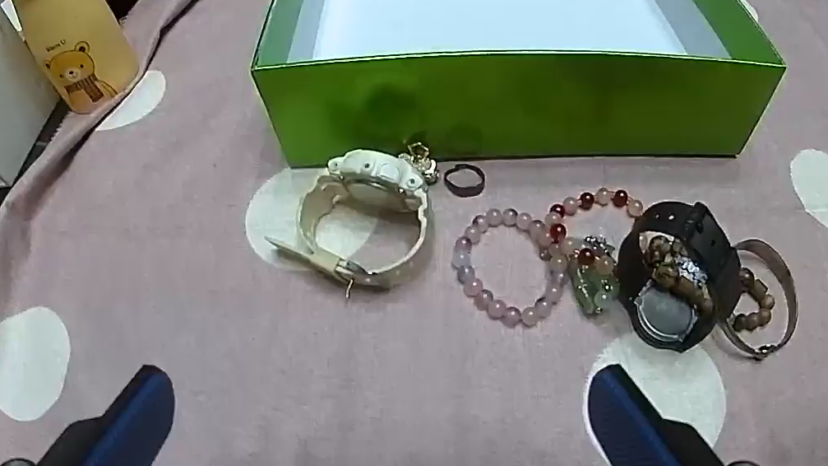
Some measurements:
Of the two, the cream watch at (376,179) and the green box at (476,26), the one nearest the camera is the cream watch.
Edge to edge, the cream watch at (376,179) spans 61 millimeters.
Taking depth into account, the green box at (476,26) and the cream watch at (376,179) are 172 millimeters apart.
